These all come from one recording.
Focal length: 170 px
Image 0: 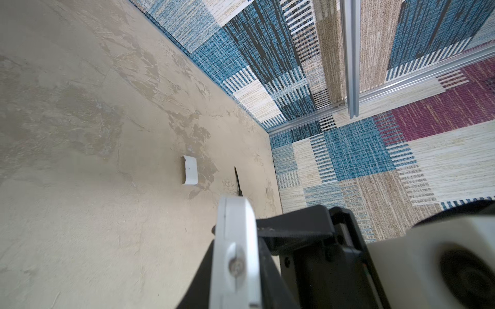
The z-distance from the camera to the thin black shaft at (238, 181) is 504 millimeters.
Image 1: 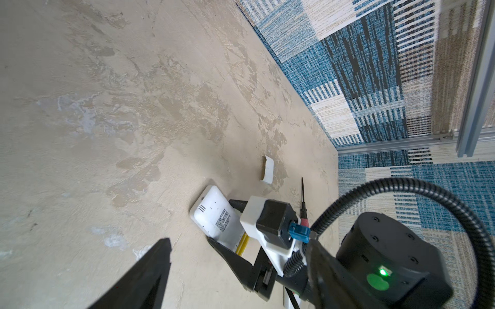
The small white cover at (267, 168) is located 285 millimeters from the end effector's fingertips.
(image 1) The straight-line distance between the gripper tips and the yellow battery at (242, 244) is 208 millimeters.
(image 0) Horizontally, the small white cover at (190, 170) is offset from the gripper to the left.
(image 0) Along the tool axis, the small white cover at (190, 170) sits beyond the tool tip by 227 millimeters.
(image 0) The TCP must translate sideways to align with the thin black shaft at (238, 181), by 5 millimeters right.
